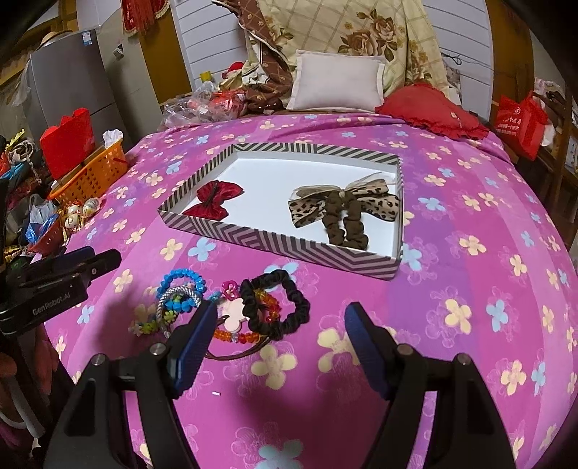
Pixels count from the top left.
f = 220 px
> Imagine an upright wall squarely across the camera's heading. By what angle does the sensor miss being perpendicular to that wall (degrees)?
45
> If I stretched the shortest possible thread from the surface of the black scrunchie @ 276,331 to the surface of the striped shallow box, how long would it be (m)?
0.02
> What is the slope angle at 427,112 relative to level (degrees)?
33
